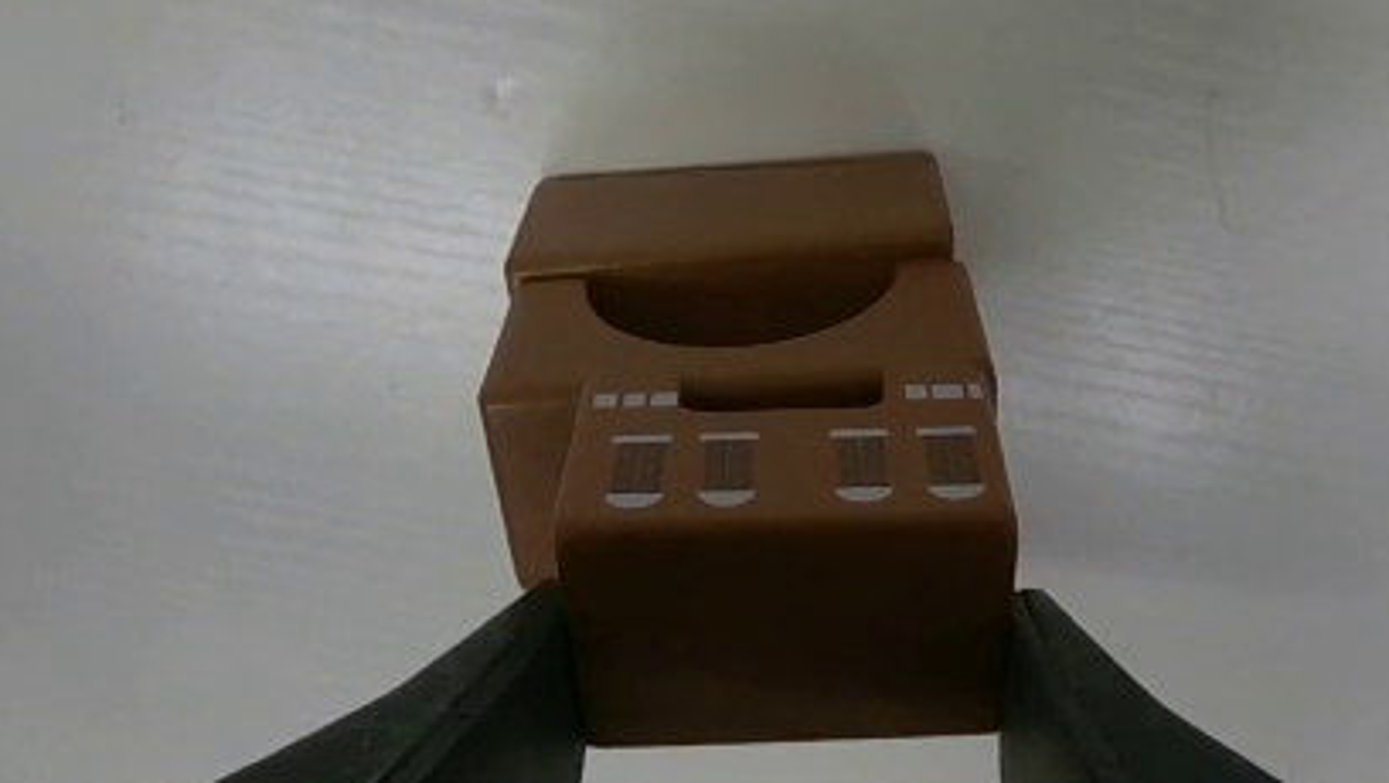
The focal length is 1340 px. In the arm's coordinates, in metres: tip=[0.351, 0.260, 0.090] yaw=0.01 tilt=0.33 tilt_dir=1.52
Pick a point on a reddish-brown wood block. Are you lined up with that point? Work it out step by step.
Reddish-brown wood block: pixel (784, 594)
Going straight down, the gripper lands at: (791, 614)
Gap right in the picture ≈ 0.000 m
Gap up in the picture ≈ 0.012 m
Picture right, in the arm's axes = (cos(yaw), sin(yaw)) = (cos(0.01), sin(0.01)) = (1.000, 0.010)
Picture up, in the arm's axes = (-sin(yaw), cos(yaw)) = (-0.010, 1.000)
Move = gap right × picture right + gap up × picture up = 0.000 × (1.000, 0.010) + 0.012 × (-0.010, 1.000) = (0.000, 0.012) m
Goal = tip + move = (0.351, 0.260) + (0.000, 0.012) = (0.351, 0.272) m
Length of the move = √(0.000² + 0.012²) = 0.012 m
Lined up (within 0.02 m)? 0.012 < 0.02, so yes
